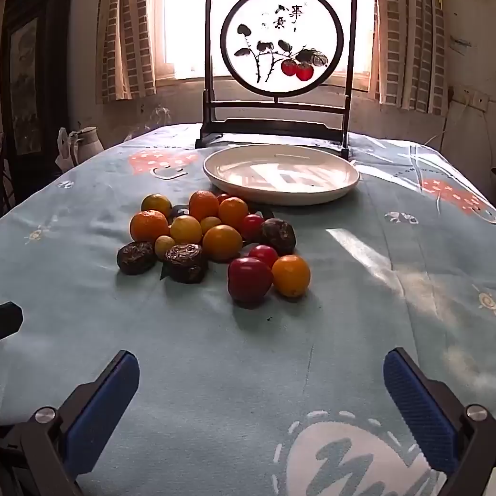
Would a ruler show the red tomato at pixel (249,276) as wider than 80 millimeters? Yes or no? no
How far is the red tomato at pixel (249,276) from me, looking through this camera? The depth is 244 millimeters.
Which is closer to the camera if you compare the white plate at pixel (278,175) and the orange at pixel (148,224)? The orange is in front.
